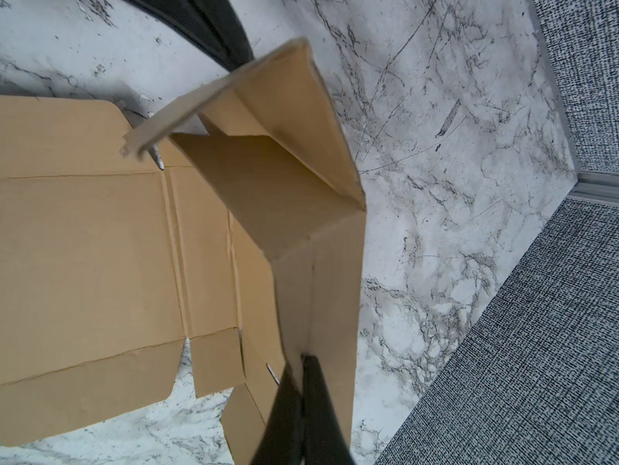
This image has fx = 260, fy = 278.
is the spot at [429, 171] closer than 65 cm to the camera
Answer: Yes.
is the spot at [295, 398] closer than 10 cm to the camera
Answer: Yes.
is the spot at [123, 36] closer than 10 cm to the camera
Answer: No.
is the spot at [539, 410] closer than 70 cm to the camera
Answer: Yes.
